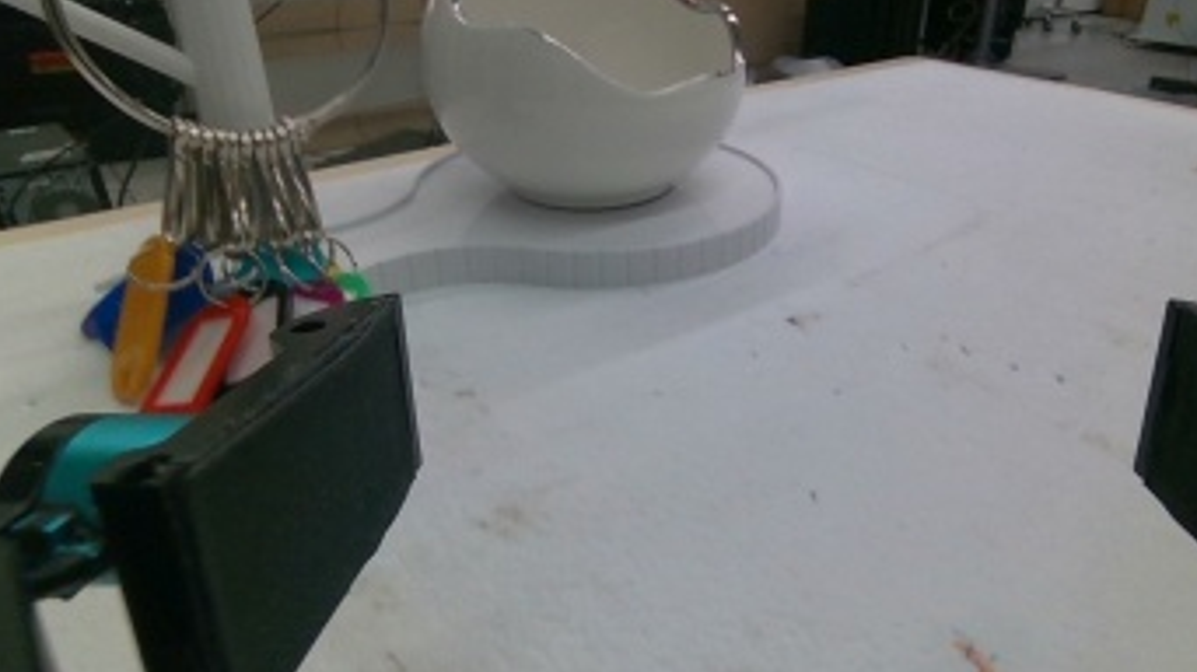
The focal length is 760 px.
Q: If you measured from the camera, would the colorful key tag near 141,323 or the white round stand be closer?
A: colorful key tag
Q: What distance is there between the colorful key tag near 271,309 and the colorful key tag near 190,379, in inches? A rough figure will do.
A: 1
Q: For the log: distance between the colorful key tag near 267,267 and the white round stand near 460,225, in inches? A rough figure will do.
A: 3
